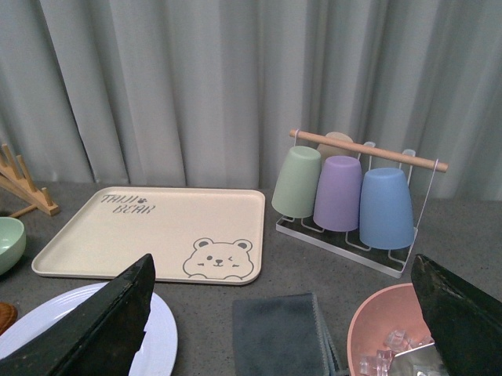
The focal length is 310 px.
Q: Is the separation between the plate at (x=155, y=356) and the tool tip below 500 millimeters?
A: yep
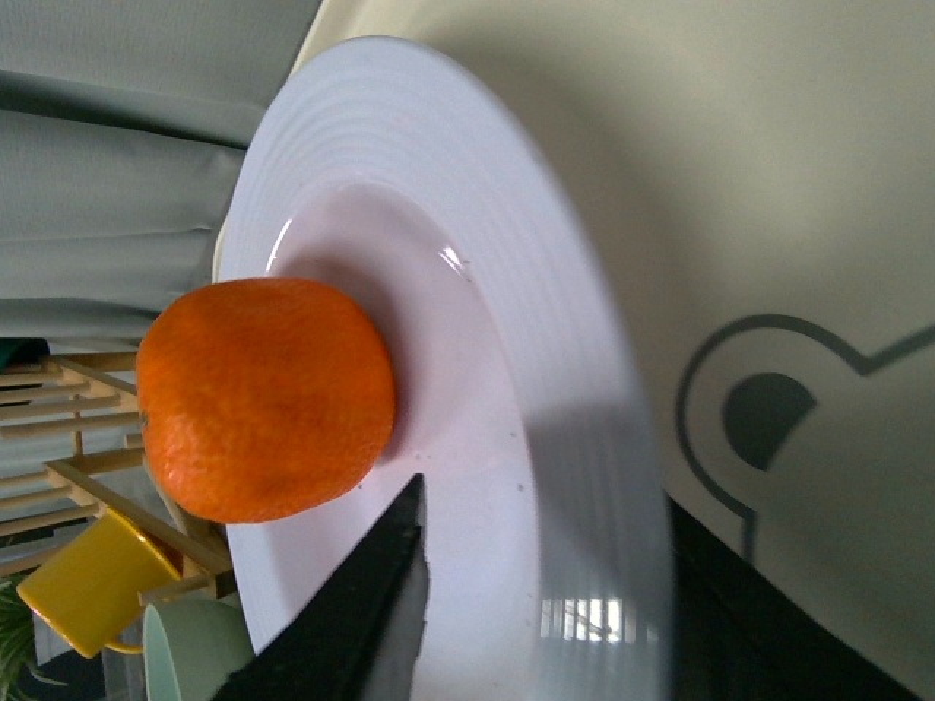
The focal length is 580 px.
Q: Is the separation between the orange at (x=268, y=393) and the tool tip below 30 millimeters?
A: nope
